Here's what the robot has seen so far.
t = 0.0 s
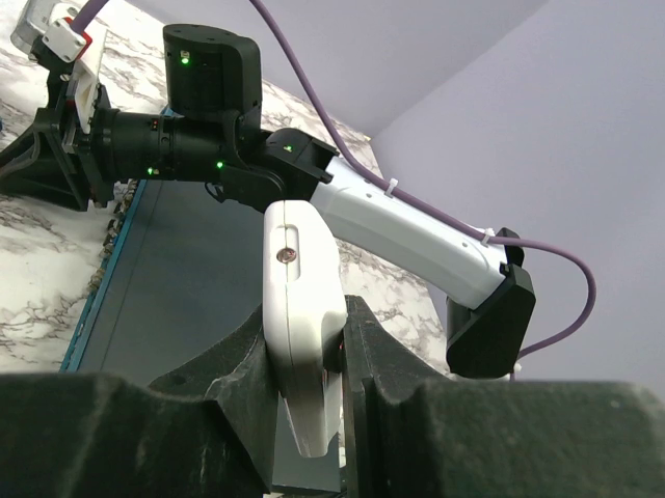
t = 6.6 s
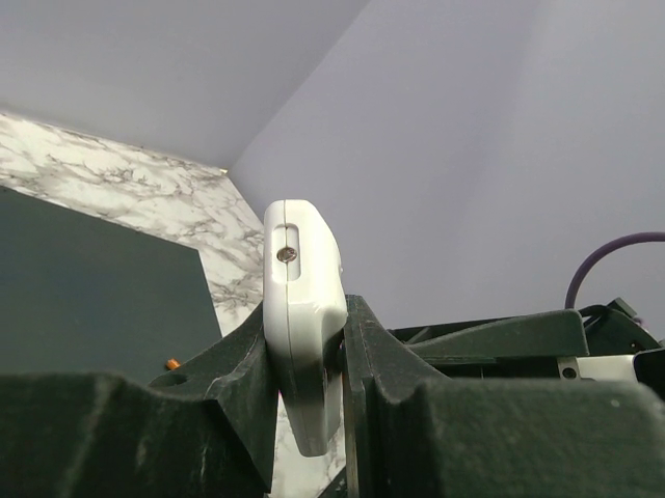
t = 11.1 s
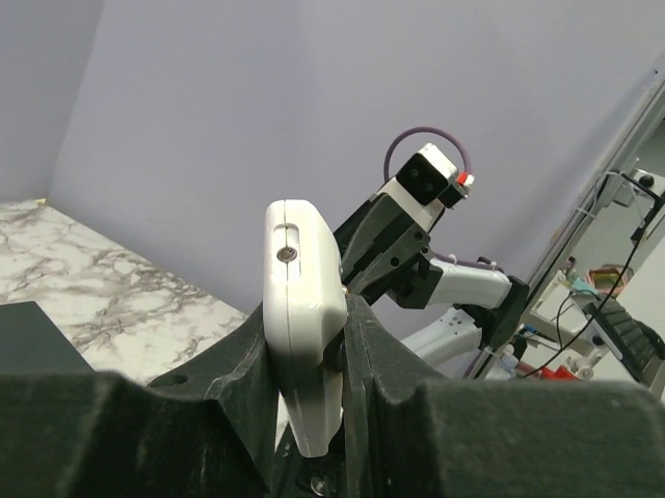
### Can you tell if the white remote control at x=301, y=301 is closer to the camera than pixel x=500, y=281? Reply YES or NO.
YES

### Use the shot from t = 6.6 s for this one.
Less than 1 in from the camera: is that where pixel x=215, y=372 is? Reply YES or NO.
NO

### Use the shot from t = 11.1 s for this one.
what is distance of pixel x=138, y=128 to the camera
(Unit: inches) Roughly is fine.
Looks like 34 in.

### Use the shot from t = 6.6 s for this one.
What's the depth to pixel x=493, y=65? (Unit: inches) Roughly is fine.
Somewhere near 32 in.

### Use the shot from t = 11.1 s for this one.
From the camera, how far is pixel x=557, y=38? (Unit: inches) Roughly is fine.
28 in from the camera.

